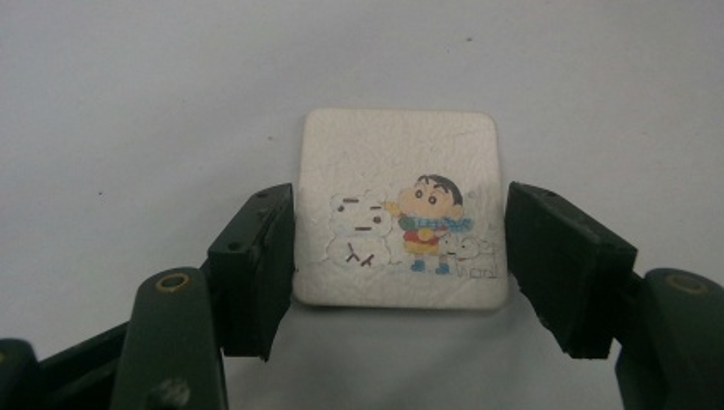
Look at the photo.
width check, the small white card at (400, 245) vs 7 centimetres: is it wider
nope
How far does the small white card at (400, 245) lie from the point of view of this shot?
I'd say 8.9 centimetres.
